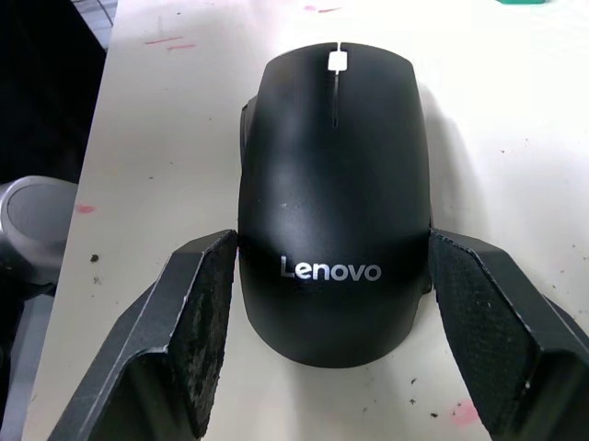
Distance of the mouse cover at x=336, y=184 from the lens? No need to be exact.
about 4 in
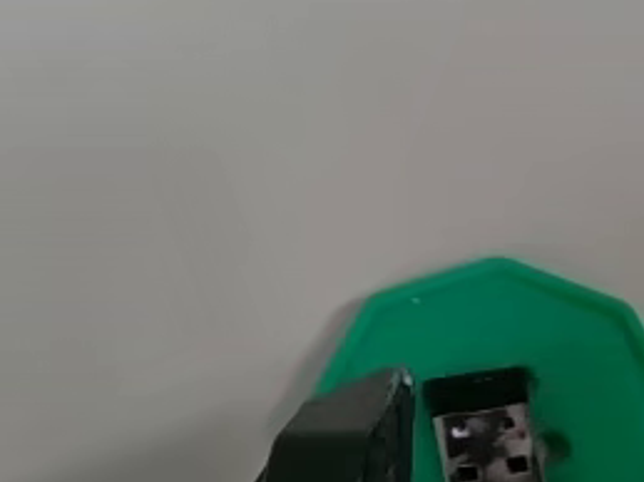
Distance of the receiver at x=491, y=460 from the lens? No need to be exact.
about 5 in
